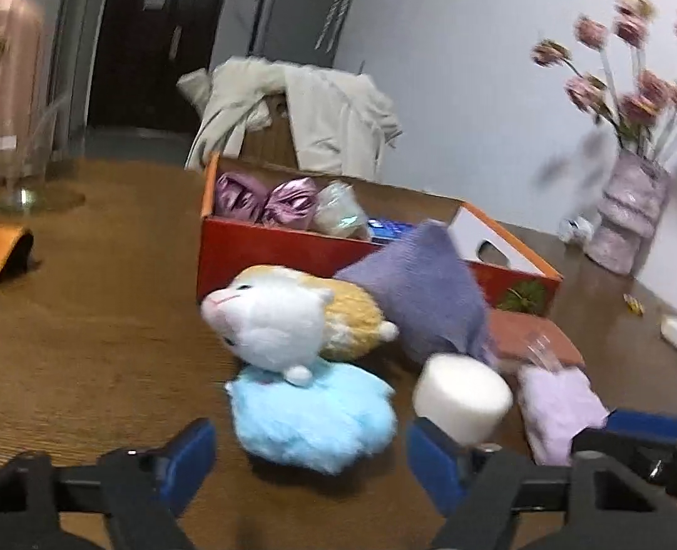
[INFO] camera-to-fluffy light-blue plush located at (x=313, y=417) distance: 20.9 cm
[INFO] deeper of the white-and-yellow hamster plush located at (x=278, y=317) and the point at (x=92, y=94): the point at (x=92, y=94)
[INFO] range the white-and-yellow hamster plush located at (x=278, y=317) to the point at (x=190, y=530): 10.6 cm
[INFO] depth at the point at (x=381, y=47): 225.0 cm
